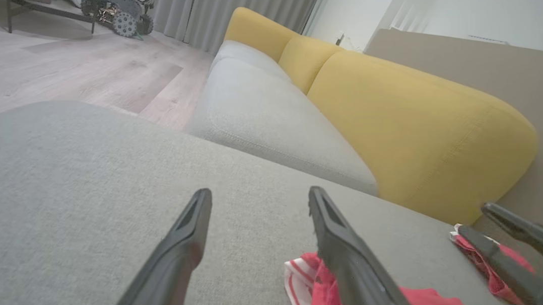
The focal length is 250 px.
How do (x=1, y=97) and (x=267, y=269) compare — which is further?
(x=1, y=97)

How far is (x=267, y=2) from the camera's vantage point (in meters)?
3.28

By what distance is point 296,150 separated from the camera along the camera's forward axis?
0.65m

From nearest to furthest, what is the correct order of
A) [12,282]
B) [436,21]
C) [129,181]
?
[12,282] < [129,181] < [436,21]

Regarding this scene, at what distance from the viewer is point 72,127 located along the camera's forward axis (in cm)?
30.2

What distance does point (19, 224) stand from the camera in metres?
0.17

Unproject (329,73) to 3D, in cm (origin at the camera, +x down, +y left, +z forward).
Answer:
(-44.7, -32.9, 146.7)

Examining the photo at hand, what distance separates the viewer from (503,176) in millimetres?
695

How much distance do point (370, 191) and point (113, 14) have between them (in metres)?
2.69

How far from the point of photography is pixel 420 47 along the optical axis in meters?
1.35

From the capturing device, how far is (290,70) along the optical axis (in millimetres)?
2148

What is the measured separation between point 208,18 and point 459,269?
11.846 feet

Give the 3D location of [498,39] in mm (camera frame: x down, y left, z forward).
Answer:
(-546, -1090, 1229)

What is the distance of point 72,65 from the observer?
1.30 m

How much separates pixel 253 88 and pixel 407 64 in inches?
37.28

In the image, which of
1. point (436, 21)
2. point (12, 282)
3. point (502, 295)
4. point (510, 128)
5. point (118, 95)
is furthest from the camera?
point (436, 21)

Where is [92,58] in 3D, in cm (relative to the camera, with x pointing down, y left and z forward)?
(-59.1, 111.7, 150.9)

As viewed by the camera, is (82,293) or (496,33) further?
(496,33)

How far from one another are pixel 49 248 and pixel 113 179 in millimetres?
95

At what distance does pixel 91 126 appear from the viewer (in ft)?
1.05

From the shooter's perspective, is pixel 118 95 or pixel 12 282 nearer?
pixel 12 282

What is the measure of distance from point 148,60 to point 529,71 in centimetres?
221.5

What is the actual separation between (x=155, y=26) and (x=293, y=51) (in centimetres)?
202.3
